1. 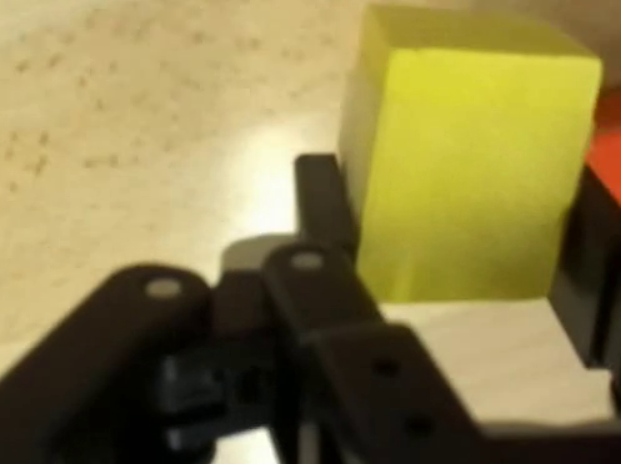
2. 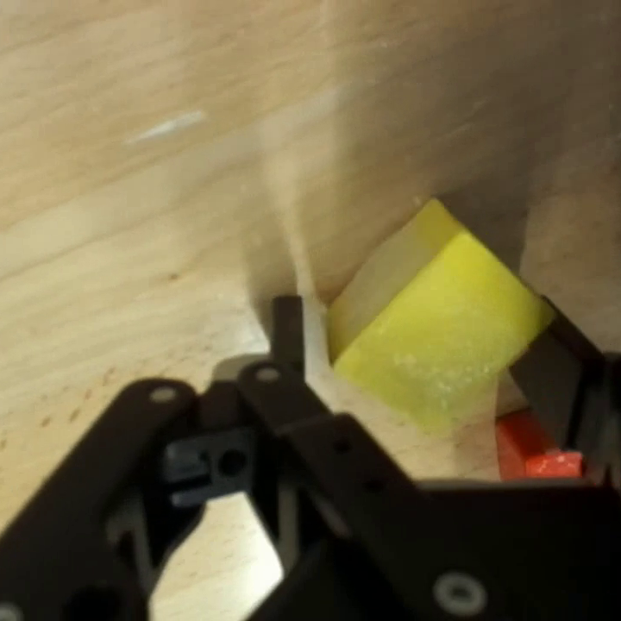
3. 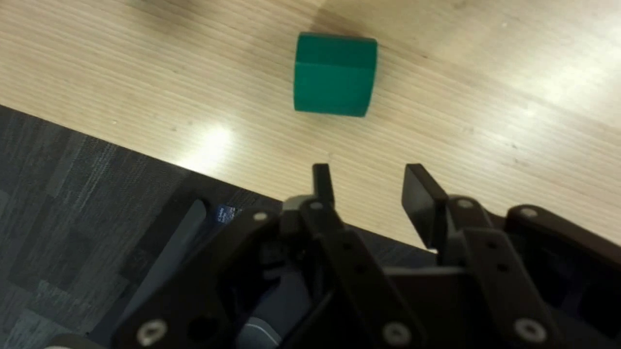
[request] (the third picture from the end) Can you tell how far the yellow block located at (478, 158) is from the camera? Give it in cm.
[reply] roughly 14.8 cm
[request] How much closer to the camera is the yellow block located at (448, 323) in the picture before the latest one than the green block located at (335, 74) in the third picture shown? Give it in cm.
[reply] 2.8 cm
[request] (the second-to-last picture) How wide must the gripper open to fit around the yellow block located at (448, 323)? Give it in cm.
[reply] roughly 4.2 cm
